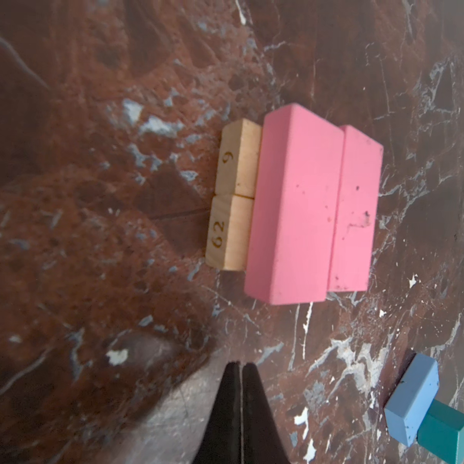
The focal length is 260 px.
Does the pink bar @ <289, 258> measure narrower than 6 cm?
=> yes
To get the teal cube @ <446, 424> over to the pink bar, would it have to move closer to the camera or farther from the camera?
=> closer
In terms of the image's left and right, which way does the teal cube @ <446, 424> go to reach the pink bar?
=> left
Answer farther or closer: relative to the camera, which way must the light blue block @ <410, 401> move to reach the pink bar?
=> closer
If the robot picked up the light blue block @ <410, 401>, would it need to carry it left or right to reach the pink bar?
=> left
In the image, should the teal cube @ <446, 424> move up or down to reach the pink bar?
=> up
If the robot picked up the light blue block @ <410, 401>, which way would it have to carry it in the image to reach the pink bar, down or up?
=> up
